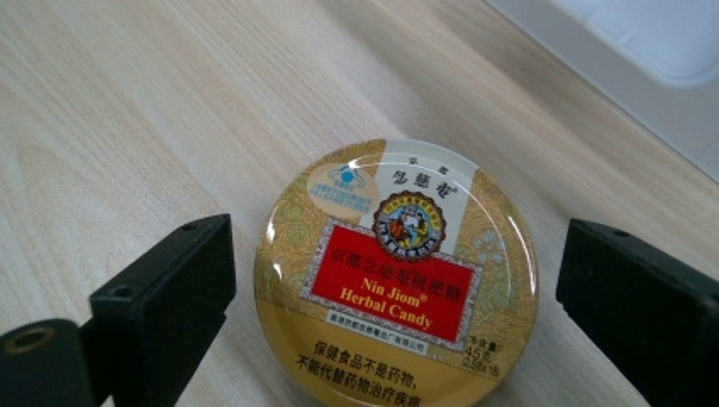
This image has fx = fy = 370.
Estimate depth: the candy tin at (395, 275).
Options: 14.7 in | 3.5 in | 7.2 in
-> 3.5 in
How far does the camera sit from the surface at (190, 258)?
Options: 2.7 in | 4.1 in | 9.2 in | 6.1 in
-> 2.7 in
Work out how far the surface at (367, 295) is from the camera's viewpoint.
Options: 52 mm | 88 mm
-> 88 mm
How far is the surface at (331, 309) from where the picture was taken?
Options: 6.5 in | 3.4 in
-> 3.4 in
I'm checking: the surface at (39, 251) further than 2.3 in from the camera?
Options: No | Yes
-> Yes
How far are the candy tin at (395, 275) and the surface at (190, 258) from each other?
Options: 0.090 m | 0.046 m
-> 0.046 m
